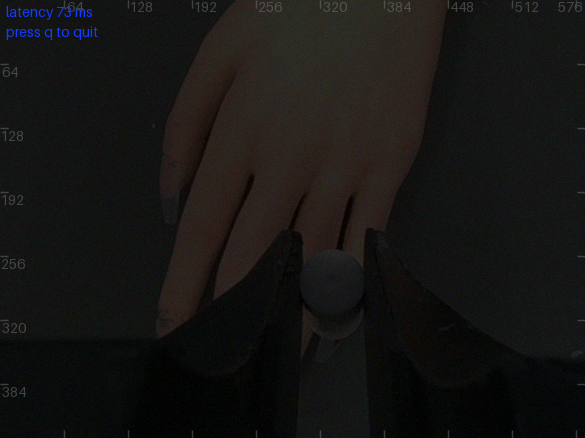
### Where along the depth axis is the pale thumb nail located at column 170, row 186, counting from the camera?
Roughly 214 millimetres from the viewpoint.

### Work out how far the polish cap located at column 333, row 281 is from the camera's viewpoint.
Somewhere near 125 millimetres.

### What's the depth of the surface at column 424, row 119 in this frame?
It's roughly 195 millimetres from the lens.

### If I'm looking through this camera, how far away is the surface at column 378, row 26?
It's roughly 185 millimetres from the lens.

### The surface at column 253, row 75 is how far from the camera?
It's about 190 millimetres away.

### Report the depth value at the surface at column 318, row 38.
Estimated at 186 millimetres.

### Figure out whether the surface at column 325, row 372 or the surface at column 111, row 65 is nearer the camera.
The nearer one is the surface at column 325, row 372.

